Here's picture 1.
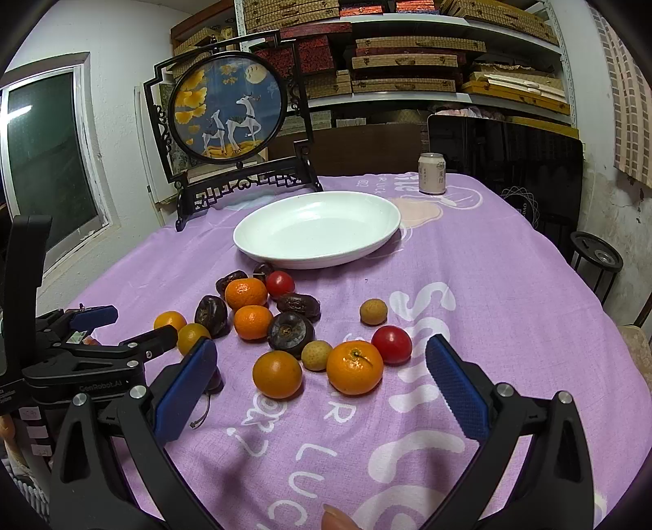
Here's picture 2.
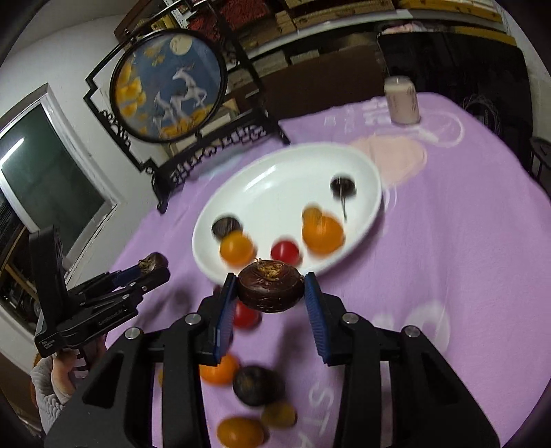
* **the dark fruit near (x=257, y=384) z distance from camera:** 5 inches.
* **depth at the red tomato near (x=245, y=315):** 7 inches.
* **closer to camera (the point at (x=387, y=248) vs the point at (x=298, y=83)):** The point at (x=387, y=248).
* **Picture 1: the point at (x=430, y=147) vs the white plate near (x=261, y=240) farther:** The point at (x=430, y=147).
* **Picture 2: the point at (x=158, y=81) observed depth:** 14 inches.
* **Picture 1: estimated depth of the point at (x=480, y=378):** 3 inches.
